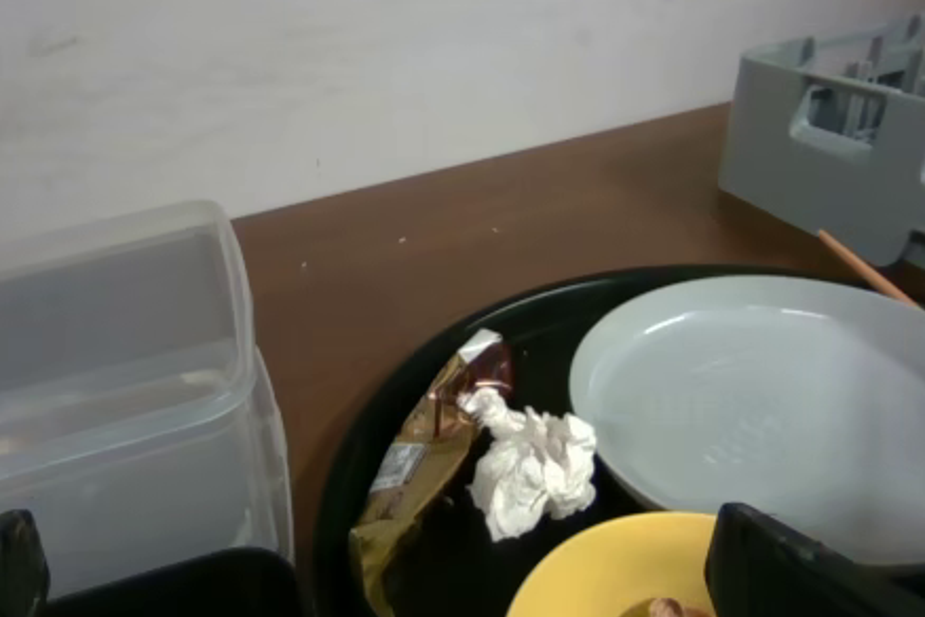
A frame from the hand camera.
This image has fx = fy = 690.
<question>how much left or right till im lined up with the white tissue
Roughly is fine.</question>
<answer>right: 6 centimetres</answer>
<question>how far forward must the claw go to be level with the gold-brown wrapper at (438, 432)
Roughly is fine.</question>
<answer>19 centimetres</answer>
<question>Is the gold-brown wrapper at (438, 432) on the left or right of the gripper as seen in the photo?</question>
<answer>right</answer>
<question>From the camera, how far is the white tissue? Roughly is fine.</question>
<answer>27 centimetres</answer>
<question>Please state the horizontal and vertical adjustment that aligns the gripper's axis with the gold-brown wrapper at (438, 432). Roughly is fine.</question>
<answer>right: 3 centimetres and down: 12 centimetres</answer>
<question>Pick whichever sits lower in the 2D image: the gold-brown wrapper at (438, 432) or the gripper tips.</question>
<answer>the gripper tips</answer>
